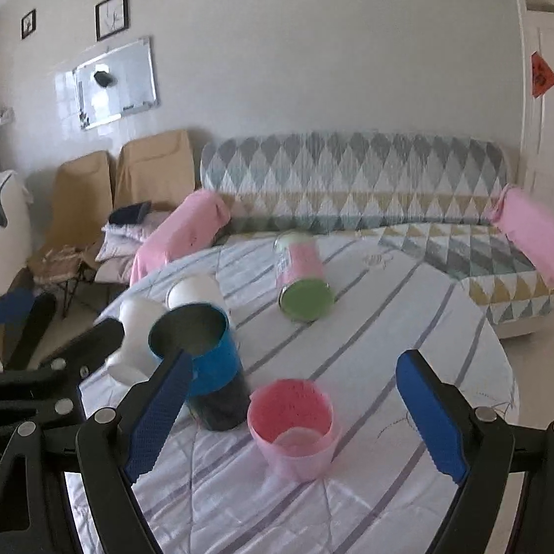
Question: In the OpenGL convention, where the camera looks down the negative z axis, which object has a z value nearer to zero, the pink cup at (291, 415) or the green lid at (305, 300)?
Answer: The pink cup

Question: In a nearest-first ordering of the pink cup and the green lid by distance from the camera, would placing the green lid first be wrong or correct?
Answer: Wrong

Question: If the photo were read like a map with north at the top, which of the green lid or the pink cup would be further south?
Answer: The pink cup

